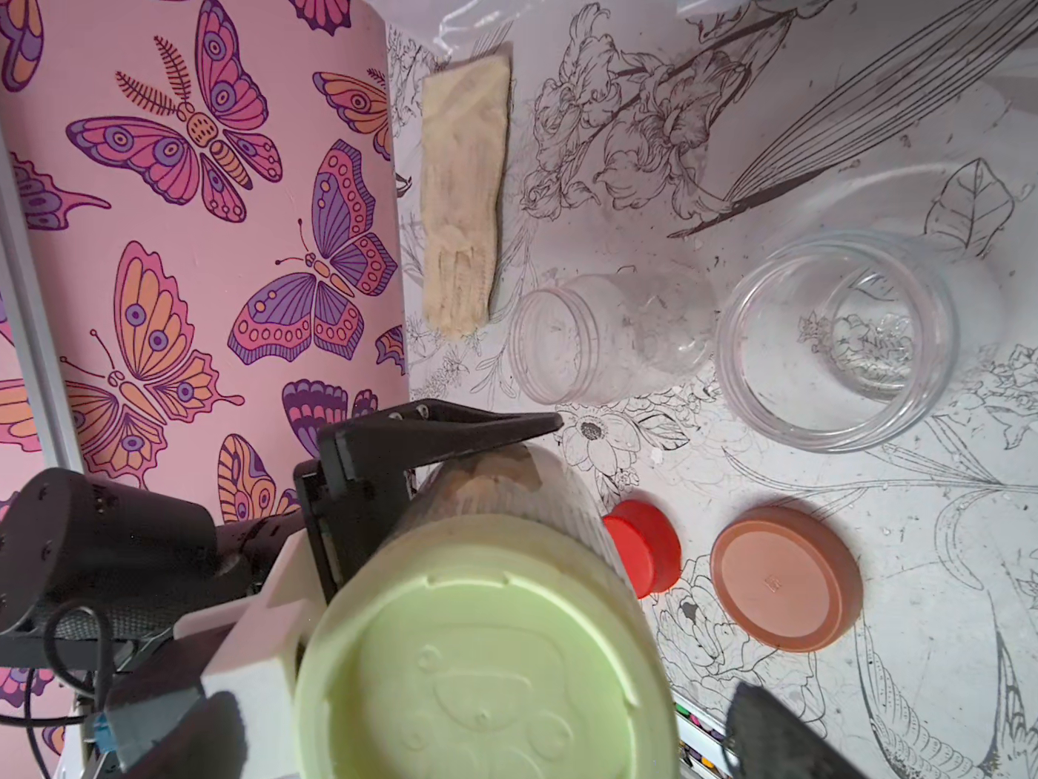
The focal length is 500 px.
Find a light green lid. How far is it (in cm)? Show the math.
Position in the image: (485, 718)
Edges: (296, 702), (669, 702)
Span in the image = 669 - 296 = 373 px
Physical span ≈ 7.0 cm
Depth = focal length · physical span / span in the image = 500 · 7.0 / 373 = 9.4 cm
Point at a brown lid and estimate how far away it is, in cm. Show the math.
Position in the image: (787, 576)
Edges: (739, 625), (833, 532)
Span in the image = √((833 - 739)² + (625 - 532)²) = 132 px
Physical span ≈ 8.3 cm
Depth = focal length · physical span / span in the image = 500 · 8.3 / 132 = 31.4 cm
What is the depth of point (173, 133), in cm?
54.8
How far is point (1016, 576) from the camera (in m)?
0.238
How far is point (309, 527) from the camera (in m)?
0.191
